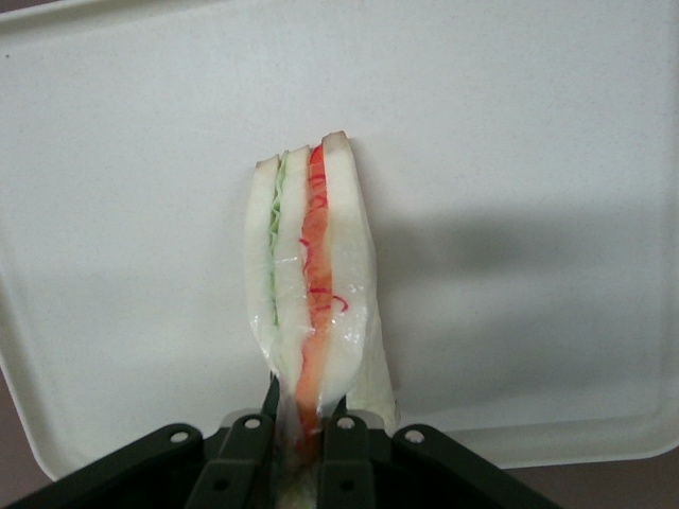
Question: What's the camera's distance to the sandwich at column 313, row 265?
a) 14.4 centimeters b) 50.3 centimeters c) 26.9 centimeters
Answer: a)

Question: What's the depth of the point at column 634, row 207 in this frame?
a) 10.9 centimeters b) 19.6 centimeters c) 6.1 centimeters d) 35.0 centimeters
Answer: b)

Question: depth from camera for the point at column 539, row 348
a) 21.6 centimeters b) 46.5 centimeters
Answer: a)

Question: which is deeper the point at column 167, row 362 or the point at column 452, row 240
a) the point at column 167, row 362 b) the point at column 452, row 240
Answer: a)

Question: Distance of the point at column 15, row 226 from the lens?
a) 22.5 centimeters b) 46.8 centimeters
Answer: a)

Question: How far into the scene is the point at column 48, row 343, counting from the camera?
a) 4.4 centimeters b) 7.7 centimeters c) 13.7 centimeters d) 24.1 centimeters
Answer: d)

Question: distance from camera to the point at column 294, row 346?
a) 1.3 centimeters b) 2.8 centimeters c) 6.1 centimeters d) 13.4 centimeters
Answer: d)

